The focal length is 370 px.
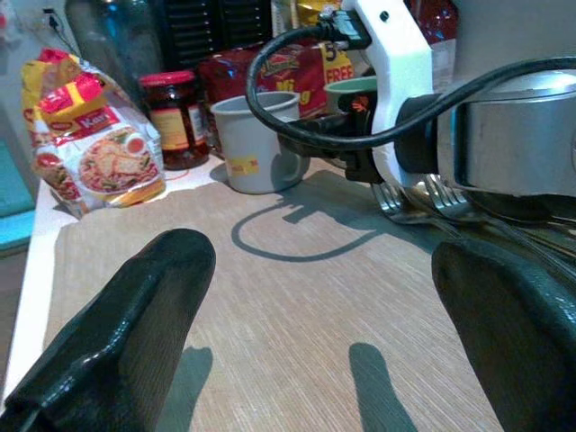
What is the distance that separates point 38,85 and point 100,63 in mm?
90

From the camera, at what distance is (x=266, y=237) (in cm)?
26.1

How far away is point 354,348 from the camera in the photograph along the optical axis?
16.4 centimetres

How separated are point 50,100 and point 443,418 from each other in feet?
1.149

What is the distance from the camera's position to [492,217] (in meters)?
0.234

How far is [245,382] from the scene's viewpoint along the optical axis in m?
0.154

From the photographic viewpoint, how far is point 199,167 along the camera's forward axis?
0.433 meters

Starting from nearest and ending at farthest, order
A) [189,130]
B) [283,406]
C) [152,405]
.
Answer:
[152,405] < [283,406] < [189,130]

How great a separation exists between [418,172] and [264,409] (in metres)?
0.148

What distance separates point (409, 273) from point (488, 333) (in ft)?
0.435

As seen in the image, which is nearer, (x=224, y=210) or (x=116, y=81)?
(x=224, y=210)

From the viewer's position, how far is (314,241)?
0.249 m

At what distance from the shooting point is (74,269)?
9.82 inches

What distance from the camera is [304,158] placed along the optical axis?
1.128 ft

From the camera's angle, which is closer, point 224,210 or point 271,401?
point 271,401

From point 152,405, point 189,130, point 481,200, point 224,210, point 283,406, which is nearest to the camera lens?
point 152,405

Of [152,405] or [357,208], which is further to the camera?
[357,208]

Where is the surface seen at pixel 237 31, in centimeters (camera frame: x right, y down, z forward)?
(-8.3, -28.3, 55.3)

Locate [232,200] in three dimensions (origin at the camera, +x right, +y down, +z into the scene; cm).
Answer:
(-5.3, -1.5, 33.0)

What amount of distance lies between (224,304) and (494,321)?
0.492ft

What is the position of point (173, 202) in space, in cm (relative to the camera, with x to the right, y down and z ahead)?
(-11.0, -1.4, 34.0)

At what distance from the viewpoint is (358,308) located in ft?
0.613

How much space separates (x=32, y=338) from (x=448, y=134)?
24.0cm
